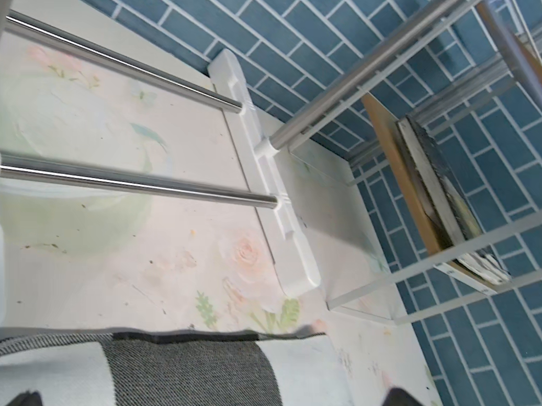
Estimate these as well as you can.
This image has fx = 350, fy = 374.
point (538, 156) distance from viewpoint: 71.5 centimeters
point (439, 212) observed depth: 49.2 centimeters
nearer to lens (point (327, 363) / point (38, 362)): point (38, 362)
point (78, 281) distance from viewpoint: 27.0 centimeters
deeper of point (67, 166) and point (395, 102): point (395, 102)
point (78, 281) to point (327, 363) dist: 29.9 centimeters
